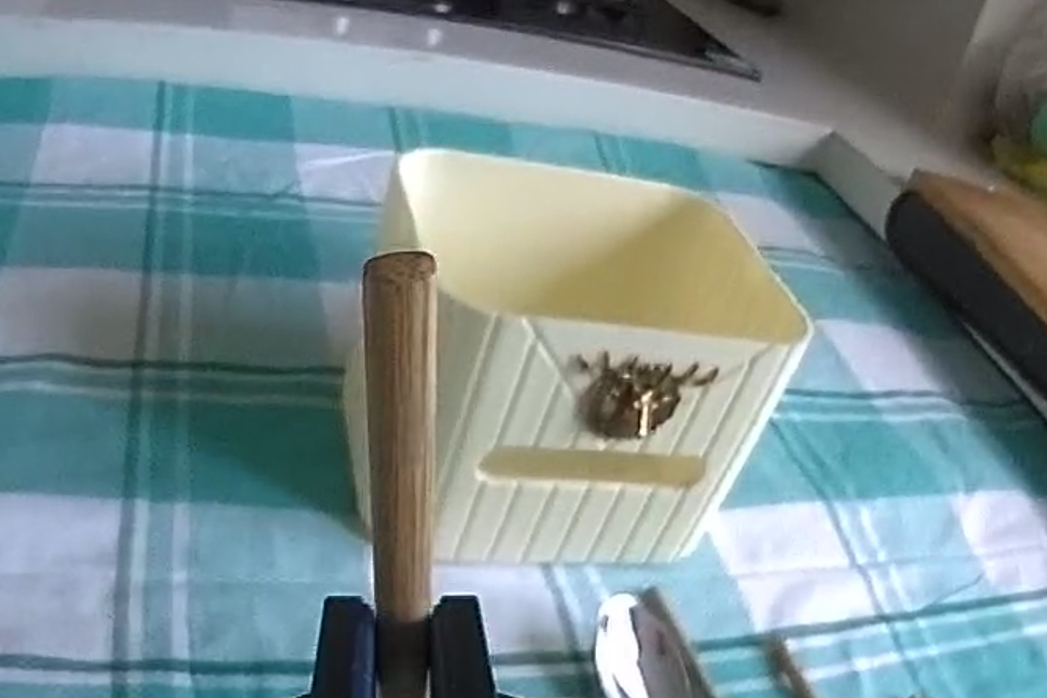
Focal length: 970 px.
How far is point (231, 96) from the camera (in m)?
0.704
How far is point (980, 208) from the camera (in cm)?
71.2
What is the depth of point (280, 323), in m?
0.510
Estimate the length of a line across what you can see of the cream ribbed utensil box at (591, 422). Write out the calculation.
Real span ≈ 17.8 cm
Endpoints: (588, 561), (597, 175)
Apparent span = √((597 − 588)² + (561 − 175)²) = 386 px
